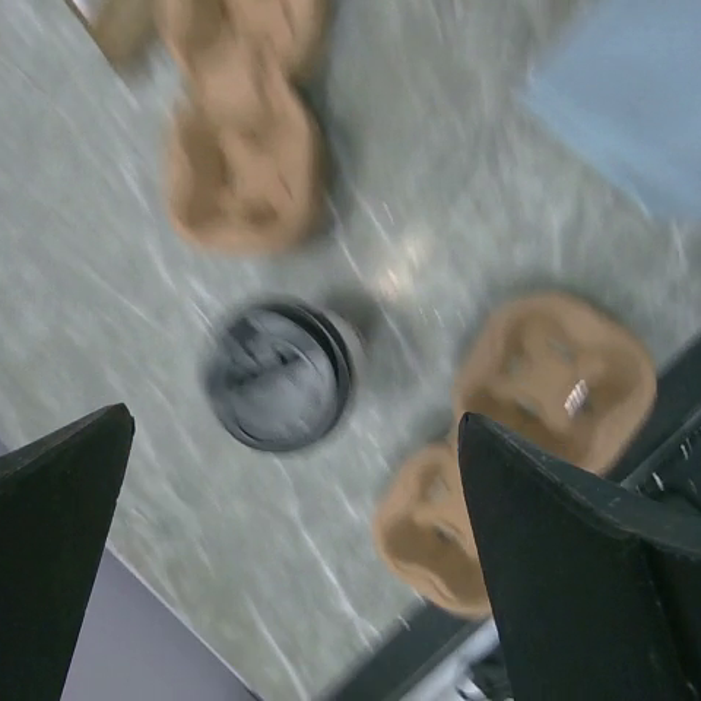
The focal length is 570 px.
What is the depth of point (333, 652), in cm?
46.0
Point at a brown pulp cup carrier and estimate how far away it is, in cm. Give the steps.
Pixel: (244, 183)
Edge pixels: (165, 164), (321, 157)
Apparent span = √((321 - 165)² + (164 - 157)²) = 156 px
Real span ≈ 10.5 cm
Depth = focal length · real span / apparent span = 570 · 10.5 / 156 = 38.4 cm
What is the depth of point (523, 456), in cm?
10.8
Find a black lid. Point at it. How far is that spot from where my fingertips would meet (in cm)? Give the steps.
Where the fingertips would meet: pixel (292, 422), depth ≈ 14.9 cm
Black lid: pixel (279, 373), depth ≈ 31.3 cm
Ahead = object depth - fingertip depth = 31.3 - 14.9 = 16.4 cm
Right of the fingertips ≈ -1.3 cm
Down from the fingertips ≈ -0.7 cm
Total distance = √(ahead² + right² + down²) = √(16.4² + (-1.3)² + (-0.7)²) = 16.5 cm
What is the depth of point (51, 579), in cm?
10.7
